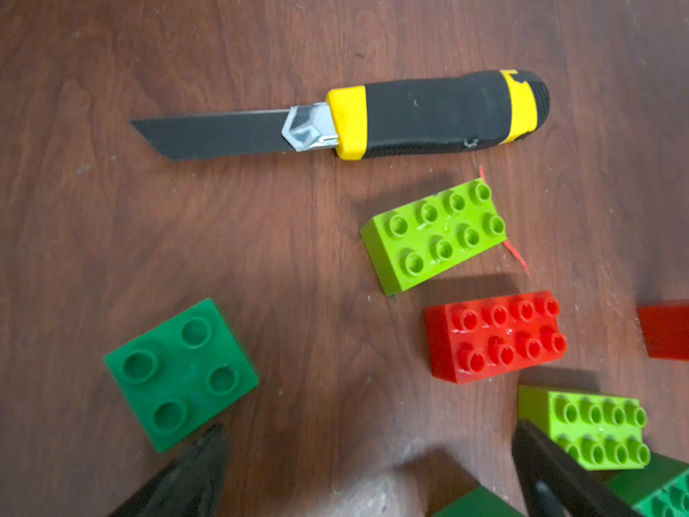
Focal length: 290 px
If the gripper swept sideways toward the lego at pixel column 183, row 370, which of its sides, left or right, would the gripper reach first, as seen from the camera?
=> Right
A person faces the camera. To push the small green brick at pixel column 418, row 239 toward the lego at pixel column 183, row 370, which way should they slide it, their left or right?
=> Right
